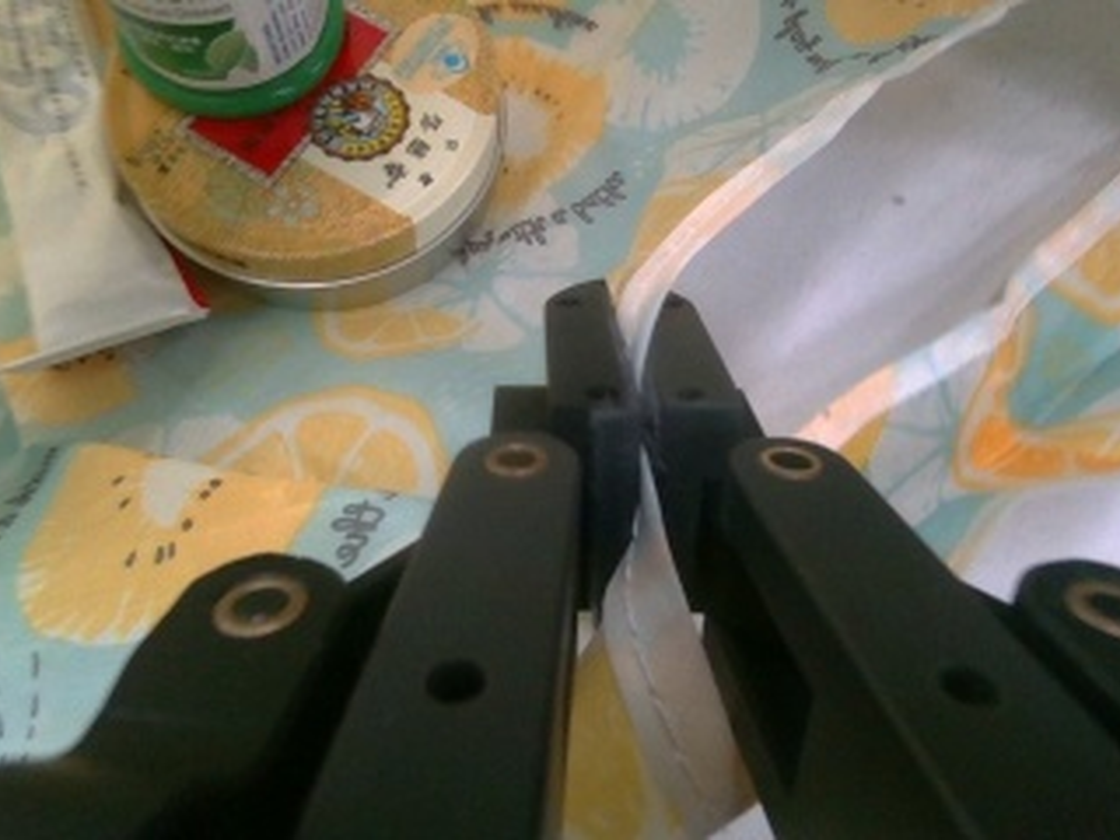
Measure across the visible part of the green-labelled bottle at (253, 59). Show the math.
Physical span ≈ 3.4 cm
Edge pixels: (127, 59), (334, 59)
Span in pixels = 334 − 127 = 207 px
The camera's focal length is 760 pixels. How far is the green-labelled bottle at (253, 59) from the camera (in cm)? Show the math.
Distance = focal length × physical span ÷ span in pixels = 760 × 3.4 ÷ 207 = 12.5 cm
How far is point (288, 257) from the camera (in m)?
0.13
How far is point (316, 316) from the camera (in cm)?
14.7
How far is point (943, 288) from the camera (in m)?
0.15
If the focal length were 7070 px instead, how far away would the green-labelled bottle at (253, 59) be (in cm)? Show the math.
Distance = focal length × physical span ÷ span in pixels = 7070 × 3.4 ÷ 207 = 116.1 cm
